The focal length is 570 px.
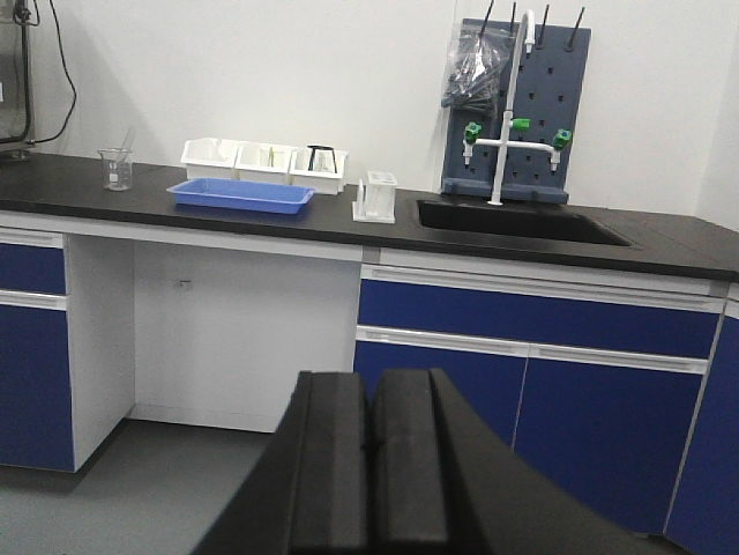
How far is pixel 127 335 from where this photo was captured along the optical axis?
167.6 cm

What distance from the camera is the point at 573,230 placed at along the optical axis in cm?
169.8

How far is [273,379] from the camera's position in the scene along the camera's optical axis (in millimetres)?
1740

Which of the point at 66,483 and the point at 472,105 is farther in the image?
the point at 472,105

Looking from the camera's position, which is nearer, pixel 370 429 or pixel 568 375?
pixel 370 429

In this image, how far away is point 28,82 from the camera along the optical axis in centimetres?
180.2

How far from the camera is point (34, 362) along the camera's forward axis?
1369mm

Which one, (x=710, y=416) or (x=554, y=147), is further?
(x=554, y=147)

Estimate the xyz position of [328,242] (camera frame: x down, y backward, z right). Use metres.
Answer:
(-0.046, -1.238, -0.088)

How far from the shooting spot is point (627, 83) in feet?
5.942

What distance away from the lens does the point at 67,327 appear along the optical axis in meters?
1.348

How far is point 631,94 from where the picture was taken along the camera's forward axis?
1.819m

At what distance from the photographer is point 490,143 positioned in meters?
1.699

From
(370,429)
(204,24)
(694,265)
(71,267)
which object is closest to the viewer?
(370,429)

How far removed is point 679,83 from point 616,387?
1062 millimetres

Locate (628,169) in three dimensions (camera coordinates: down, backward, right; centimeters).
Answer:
(-30.8, -188.4, 84.5)

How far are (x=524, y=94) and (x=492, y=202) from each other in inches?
14.03

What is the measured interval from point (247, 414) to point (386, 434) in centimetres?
178.2

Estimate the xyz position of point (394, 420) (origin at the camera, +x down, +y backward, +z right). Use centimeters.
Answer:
(2.6, -9.5, 0.4)

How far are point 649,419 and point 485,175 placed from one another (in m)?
0.889

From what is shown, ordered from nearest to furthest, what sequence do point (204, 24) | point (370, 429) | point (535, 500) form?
point (535, 500), point (370, 429), point (204, 24)

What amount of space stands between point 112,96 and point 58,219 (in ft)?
2.700

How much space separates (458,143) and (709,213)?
0.825m
